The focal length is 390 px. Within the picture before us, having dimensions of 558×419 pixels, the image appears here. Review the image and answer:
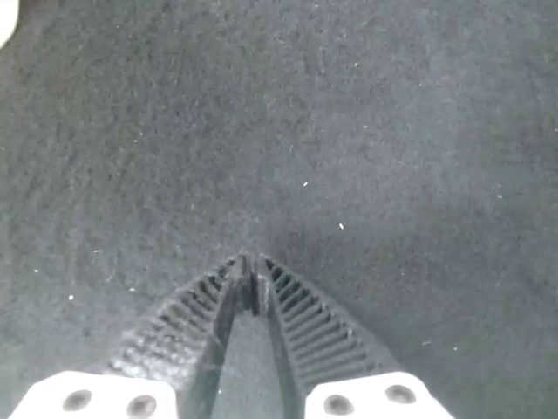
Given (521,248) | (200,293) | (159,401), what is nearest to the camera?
(159,401)

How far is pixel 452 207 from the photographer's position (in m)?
0.133

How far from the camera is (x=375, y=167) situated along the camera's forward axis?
136 mm

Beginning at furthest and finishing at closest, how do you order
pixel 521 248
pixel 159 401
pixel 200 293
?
1. pixel 521 248
2. pixel 200 293
3. pixel 159 401

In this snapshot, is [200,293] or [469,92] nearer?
[200,293]

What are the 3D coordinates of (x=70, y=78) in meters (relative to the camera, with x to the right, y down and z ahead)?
(-0.076, -0.047, 0.149)

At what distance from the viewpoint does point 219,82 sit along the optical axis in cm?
14.2

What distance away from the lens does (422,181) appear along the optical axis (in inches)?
5.29

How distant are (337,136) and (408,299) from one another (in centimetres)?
6.0

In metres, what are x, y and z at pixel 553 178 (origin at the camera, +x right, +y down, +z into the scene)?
(0.091, -0.008, 0.130)

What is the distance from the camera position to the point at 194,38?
0.144 metres

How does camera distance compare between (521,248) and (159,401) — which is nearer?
(159,401)

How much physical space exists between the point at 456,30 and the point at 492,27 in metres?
0.012

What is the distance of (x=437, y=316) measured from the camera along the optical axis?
0.132m

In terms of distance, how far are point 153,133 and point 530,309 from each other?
141 mm

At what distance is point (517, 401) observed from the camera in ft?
0.423

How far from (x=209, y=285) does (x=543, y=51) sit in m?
0.132

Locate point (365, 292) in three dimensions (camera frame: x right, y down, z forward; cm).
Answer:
(3.1, 3.0, 13.5)

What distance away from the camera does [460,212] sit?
13.3 cm

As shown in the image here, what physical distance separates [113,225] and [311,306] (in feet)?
0.269

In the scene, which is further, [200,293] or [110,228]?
[110,228]

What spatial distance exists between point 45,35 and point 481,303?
18.4 centimetres

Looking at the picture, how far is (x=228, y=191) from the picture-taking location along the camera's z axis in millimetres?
141
